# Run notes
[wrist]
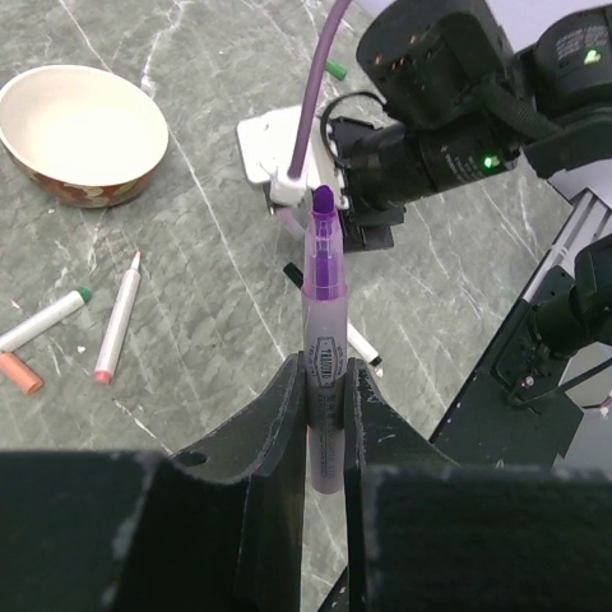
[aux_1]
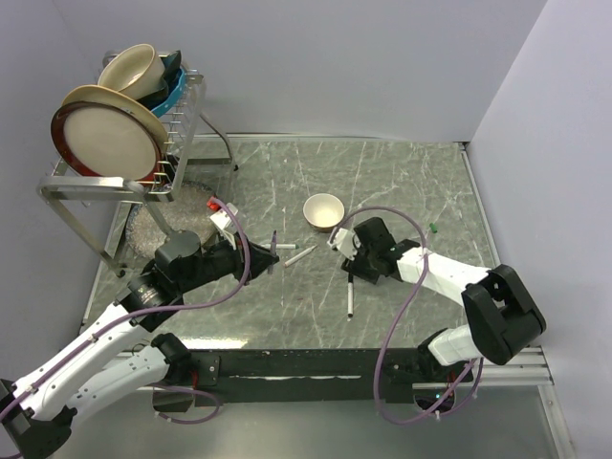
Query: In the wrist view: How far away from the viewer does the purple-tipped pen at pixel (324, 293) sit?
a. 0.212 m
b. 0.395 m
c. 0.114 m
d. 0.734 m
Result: c
